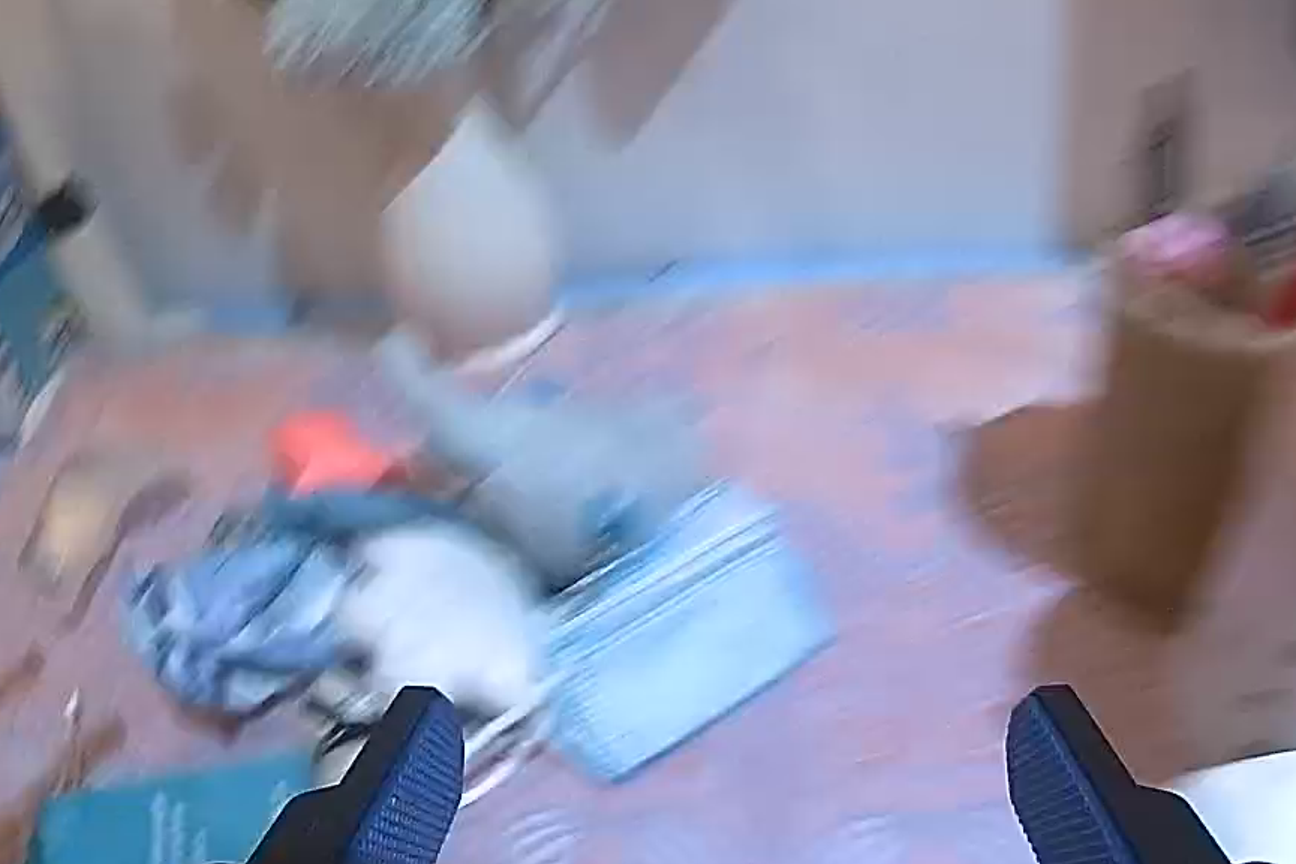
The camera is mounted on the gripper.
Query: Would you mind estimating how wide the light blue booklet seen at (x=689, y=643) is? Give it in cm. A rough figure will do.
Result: 6 cm
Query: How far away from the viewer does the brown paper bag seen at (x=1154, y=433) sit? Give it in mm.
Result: 244 mm
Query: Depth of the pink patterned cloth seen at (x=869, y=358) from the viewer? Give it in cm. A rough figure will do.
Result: 41 cm
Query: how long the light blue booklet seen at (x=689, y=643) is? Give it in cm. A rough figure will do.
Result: 10 cm
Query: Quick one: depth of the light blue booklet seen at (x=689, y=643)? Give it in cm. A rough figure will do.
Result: 28 cm
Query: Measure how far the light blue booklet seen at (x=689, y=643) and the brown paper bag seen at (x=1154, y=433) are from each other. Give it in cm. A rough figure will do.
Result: 15 cm
